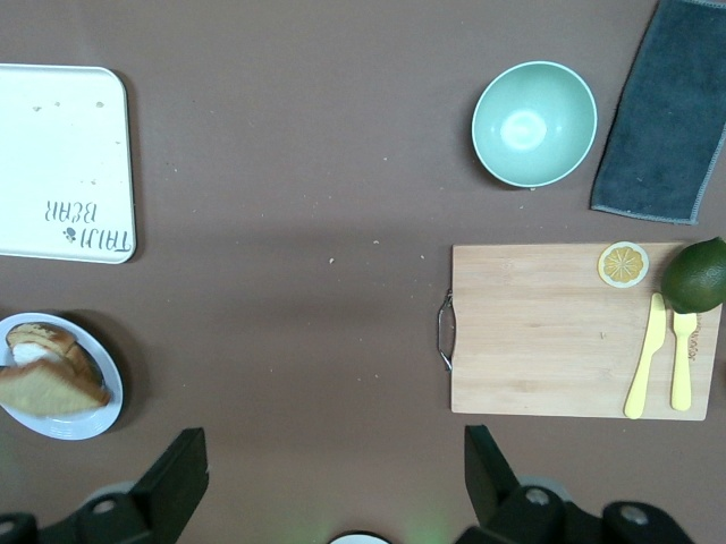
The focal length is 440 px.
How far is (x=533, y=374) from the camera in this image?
0.585m

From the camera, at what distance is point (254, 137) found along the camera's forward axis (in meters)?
0.575

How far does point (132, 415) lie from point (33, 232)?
1.040ft

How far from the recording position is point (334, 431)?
2.152ft

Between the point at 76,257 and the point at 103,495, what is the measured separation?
65.5 cm

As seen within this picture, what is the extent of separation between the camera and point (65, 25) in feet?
1.892

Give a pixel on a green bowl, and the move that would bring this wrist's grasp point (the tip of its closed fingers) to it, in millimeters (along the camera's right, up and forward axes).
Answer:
(534, 122), offset (211, 238, 353)

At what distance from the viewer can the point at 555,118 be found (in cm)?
50.6

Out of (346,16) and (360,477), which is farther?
(360,477)

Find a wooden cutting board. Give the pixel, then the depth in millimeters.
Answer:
(543, 329), 569 millimeters

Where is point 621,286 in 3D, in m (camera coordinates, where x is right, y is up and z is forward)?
(0.318, -0.016, 0.543)

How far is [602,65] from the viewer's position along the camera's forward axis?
505 mm

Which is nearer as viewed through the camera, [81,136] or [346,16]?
[346,16]

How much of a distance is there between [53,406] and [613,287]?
0.800 metres

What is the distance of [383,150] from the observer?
21.95 inches

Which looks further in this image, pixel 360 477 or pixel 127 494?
pixel 360 477

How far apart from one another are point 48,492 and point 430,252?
780 mm

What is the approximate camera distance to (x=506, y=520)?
3.74 inches

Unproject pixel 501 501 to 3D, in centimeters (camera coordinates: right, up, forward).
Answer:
(3.5, -5.8, 11.1)
